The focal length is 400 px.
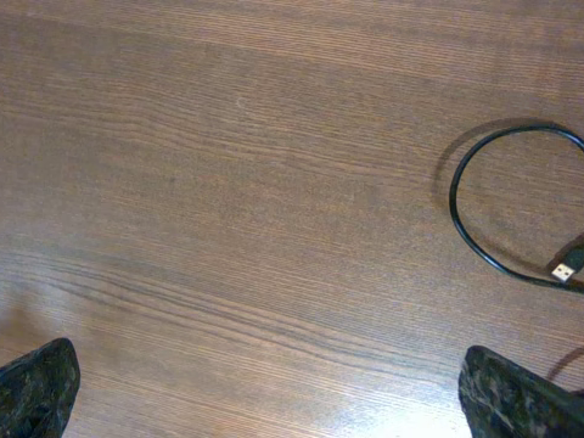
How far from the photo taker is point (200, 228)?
0.38 meters

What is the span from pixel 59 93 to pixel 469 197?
414 mm

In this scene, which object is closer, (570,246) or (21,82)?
(570,246)

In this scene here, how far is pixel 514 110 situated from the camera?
0.37m

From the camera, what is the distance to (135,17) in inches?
15.21

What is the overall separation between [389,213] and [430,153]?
2.61 inches

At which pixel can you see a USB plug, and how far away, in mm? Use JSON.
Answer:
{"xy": [571, 260], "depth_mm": 355}

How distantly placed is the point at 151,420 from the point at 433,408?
0.878 feet

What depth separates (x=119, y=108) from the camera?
385 mm

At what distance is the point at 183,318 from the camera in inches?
14.86

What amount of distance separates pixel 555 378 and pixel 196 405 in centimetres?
32.9

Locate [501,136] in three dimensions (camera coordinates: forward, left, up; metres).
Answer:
(0.369, -0.191, 0.075)

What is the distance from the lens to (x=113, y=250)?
0.38 m

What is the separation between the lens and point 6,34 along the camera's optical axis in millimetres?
393

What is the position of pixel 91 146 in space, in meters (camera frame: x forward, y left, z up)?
(0.386, 0.201, 0.073)

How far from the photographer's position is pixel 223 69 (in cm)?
38.1
